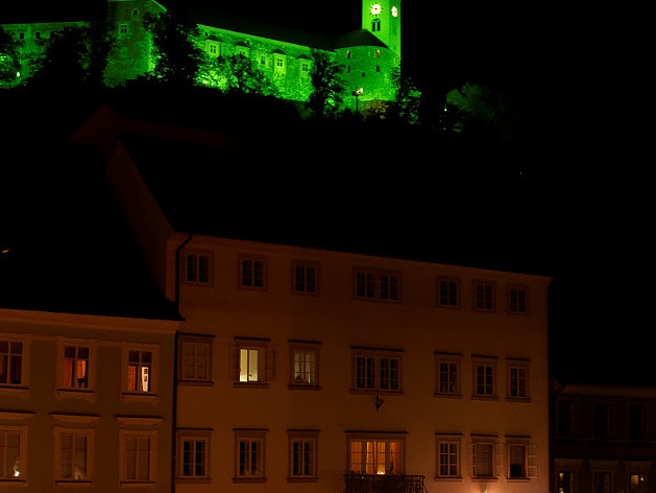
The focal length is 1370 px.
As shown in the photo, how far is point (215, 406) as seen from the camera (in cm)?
4210

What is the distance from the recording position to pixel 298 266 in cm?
4444

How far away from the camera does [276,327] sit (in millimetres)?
43684

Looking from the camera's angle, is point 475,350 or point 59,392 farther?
point 475,350

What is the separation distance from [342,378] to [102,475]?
29.3 ft

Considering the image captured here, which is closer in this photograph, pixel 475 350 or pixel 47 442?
pixel 47 442

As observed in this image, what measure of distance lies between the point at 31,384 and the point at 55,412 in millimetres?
1071

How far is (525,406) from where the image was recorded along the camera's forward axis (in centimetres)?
4903

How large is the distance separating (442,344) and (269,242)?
25.5ft

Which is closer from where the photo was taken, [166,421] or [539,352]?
[166,421]

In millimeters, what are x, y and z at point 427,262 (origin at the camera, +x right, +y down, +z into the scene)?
(3400, 565, 46924)

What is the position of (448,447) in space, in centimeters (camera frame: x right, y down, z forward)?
(417, 693, 4683)

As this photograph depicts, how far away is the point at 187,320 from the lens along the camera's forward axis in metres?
42.1

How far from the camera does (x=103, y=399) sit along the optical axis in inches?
1584

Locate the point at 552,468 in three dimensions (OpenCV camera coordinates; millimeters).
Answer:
(8250, 8155, 49872)

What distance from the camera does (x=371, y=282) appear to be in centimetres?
4612

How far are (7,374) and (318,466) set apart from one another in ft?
34.7

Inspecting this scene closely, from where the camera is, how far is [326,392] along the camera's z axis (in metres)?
44.3

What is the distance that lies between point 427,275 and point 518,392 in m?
5.80

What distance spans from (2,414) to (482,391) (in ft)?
57.6

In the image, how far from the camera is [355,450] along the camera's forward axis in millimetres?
44702
